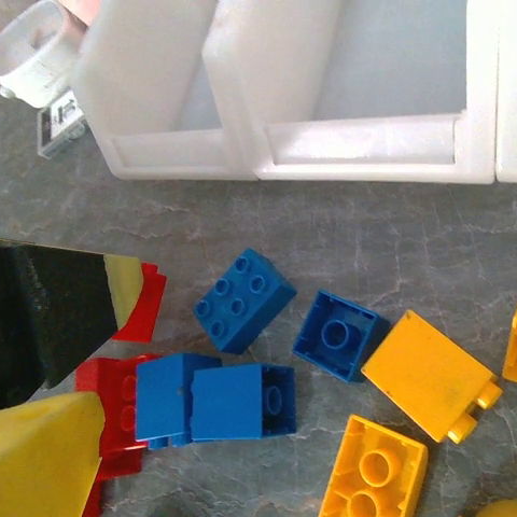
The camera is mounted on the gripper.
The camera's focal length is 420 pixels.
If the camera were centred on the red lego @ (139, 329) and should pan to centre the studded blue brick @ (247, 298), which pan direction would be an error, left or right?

Left.

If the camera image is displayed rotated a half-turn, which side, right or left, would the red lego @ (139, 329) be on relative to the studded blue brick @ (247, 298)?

Right.

